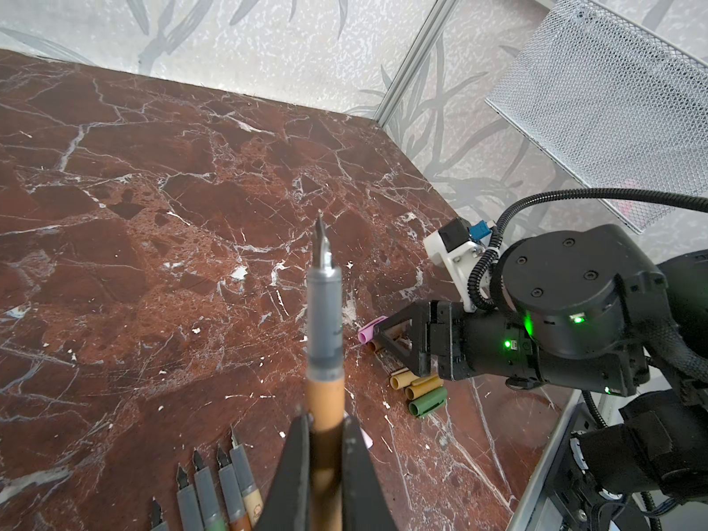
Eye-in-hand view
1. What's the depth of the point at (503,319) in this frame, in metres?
I'd say 0.271 m.
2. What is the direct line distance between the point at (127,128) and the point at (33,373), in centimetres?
They're about 29.7 cm apart.
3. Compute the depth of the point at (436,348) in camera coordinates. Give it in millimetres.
The camera is 280 mm from the point at (436,348).
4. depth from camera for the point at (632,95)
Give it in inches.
Roughly 21.6 in from the viewpoint.
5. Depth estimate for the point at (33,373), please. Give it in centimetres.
18.6 cm from the camera.
